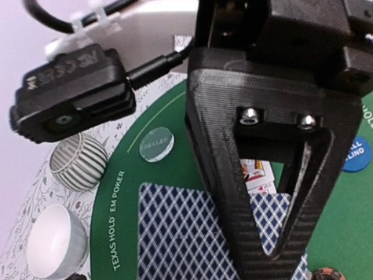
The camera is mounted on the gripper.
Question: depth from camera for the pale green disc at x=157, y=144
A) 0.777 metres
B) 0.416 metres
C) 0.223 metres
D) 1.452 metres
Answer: B

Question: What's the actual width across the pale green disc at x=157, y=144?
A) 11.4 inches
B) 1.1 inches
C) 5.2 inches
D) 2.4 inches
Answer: D

